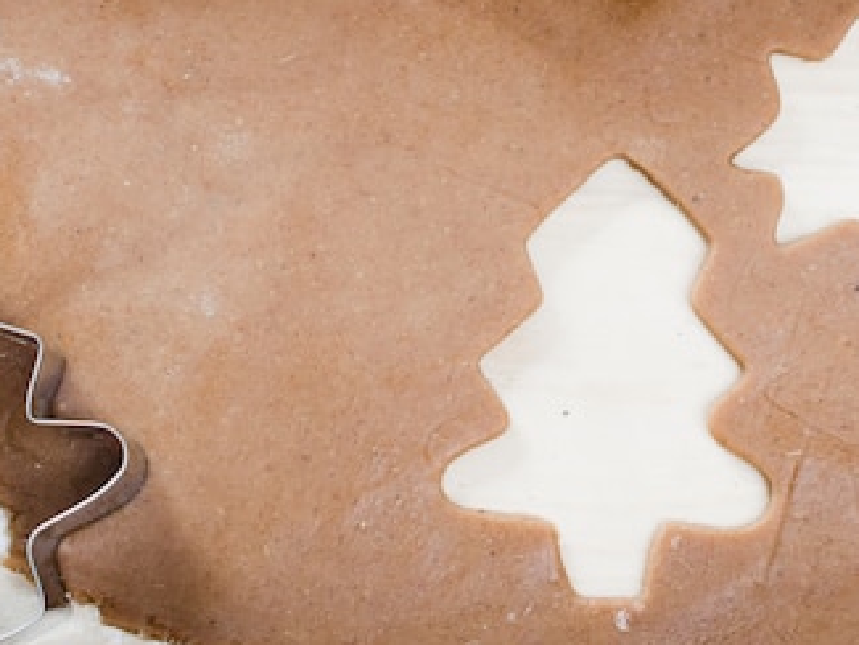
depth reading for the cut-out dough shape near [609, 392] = 42cm
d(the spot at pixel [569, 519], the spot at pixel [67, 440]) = 9cm
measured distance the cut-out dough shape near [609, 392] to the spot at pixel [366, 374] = 4cm
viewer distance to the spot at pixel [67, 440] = 42cm
